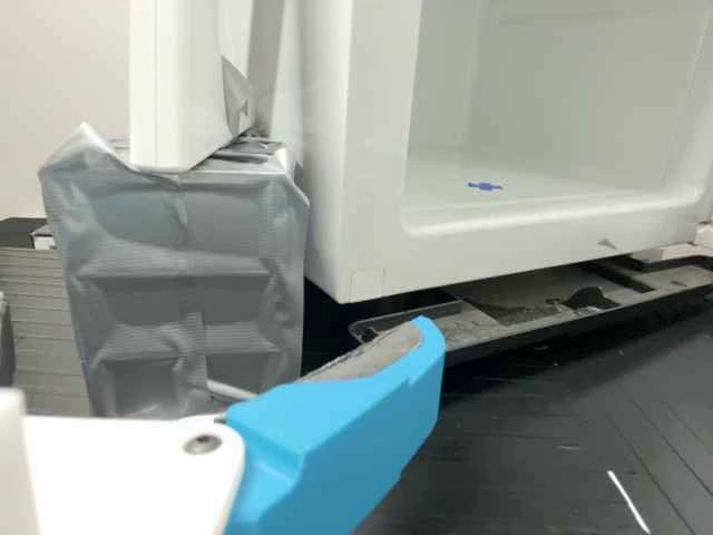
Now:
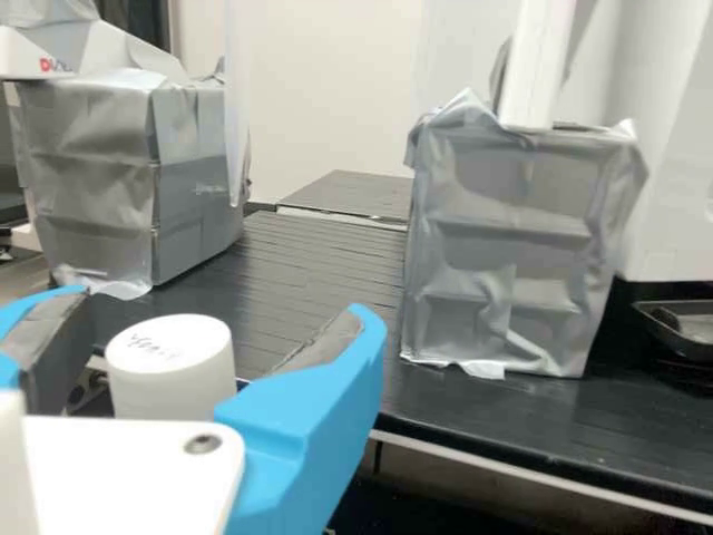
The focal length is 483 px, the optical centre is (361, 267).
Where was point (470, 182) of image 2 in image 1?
[118, 229]
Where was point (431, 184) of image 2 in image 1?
[69, 236]
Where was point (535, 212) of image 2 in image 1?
[203, 255]
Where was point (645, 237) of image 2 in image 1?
[346, 260]
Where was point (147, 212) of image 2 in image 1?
out of view
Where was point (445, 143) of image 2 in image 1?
[71, 188]
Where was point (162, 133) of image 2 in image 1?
out of view
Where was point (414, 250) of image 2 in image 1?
[74, 312]
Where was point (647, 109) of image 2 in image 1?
[327, 131]
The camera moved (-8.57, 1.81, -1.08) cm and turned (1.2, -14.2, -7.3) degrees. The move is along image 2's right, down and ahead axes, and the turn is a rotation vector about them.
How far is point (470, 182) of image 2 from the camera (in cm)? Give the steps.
Same point in image 1: (118, 229)
Lens distortion: small
Without the rotation = (118, 229) rotated by (-1.2, 14.2, 7.3) degrees = (259, 221)
Parallax in x = 259 − 470 = -211 px
Pixels from centre = 259 − 361 = -102 px
Depth = (focal length × move right − pixels from centre × move ahead) ÷ parallax = (483 × (-8.57) − (-102) × (-1.08)) ÷ (-211) = (-4139.31 − 110.16) ÷ (-211) = -4249.47 ÷ (-211) = 20.1 cm
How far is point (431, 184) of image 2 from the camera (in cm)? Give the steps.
Same point in image 1: (69, 236)
Lens distortion: small
Without the rotation = (69, 236) rotated by (-1.2, 14.2, 7.3) degrees = (219, 223)
Parallax in x = 219 − 431 = -212 px
Pixels from centre = 219 − 361 = -142 px
Depth = (focal length × move right − pixels from centre × move ahead) ÷ parallax = (483 × (-8.57) − (-142) × (-1.08)) ÷ (-212) = (-4139.31 − 153.36) ÷ (-212) = -4292.67 ÷ (-212) = 20.2 cm
